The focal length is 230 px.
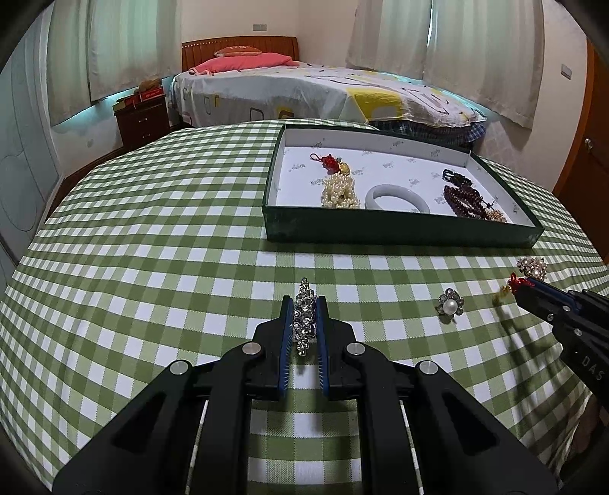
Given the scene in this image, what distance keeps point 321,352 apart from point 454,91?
1.866 meters

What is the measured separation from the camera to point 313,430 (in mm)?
92

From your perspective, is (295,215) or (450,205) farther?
(450,205)

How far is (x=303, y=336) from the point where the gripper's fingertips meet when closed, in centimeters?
1.9

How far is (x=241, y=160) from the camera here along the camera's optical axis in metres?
0.292

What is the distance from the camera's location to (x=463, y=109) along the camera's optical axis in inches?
38.91

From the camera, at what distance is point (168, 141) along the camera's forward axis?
0.365 m

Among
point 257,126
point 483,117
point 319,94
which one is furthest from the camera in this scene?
point 483,117

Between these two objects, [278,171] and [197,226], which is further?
[278,171]

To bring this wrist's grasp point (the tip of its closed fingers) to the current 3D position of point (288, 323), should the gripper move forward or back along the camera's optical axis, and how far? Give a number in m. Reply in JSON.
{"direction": "back", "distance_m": 0.035}

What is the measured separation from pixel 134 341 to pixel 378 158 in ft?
1.139

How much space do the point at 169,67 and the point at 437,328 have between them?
243.5 cm

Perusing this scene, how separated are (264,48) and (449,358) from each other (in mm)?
2863

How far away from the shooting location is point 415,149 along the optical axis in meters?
0.323

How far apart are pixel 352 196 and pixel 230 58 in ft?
6.854

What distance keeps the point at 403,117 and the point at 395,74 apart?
1.371 meters

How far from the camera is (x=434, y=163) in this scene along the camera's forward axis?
325mm

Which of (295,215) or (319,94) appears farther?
(319,94)

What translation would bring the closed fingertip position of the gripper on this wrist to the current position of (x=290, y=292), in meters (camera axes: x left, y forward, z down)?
(0.009, 0.024, -0.003)

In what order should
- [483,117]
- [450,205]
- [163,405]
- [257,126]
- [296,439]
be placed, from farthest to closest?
[483,117] > [257,126] > [450,205] > [296,439] > [163,405]

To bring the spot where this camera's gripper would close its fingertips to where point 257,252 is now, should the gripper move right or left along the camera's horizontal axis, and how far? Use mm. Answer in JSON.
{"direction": "left", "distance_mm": 36}

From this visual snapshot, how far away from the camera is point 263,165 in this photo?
282 mm

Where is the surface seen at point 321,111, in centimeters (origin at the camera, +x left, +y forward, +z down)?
(-4.2, 52.0, -33.7)

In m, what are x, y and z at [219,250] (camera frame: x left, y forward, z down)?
(0.067, 0.178, 0.004)

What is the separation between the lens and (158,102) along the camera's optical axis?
1353 millimetres

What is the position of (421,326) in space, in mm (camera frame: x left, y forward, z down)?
(-78, 136, 54)

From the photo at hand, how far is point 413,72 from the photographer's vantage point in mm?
1287
